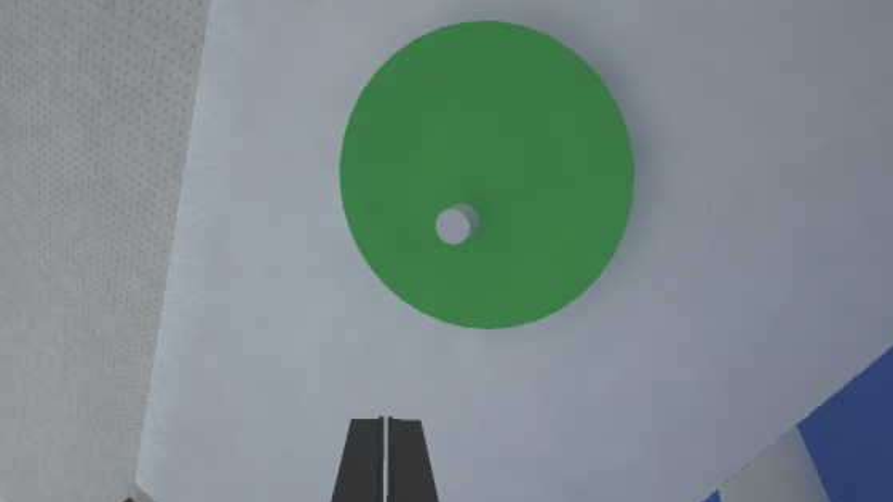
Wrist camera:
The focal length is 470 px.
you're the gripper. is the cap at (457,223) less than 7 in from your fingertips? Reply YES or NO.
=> NO
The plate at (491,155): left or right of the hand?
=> right
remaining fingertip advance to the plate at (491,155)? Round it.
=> 12 in
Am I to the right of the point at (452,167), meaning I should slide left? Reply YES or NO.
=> NO
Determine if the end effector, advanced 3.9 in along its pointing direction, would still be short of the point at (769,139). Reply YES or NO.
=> YES
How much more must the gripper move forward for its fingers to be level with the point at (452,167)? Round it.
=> 13 in
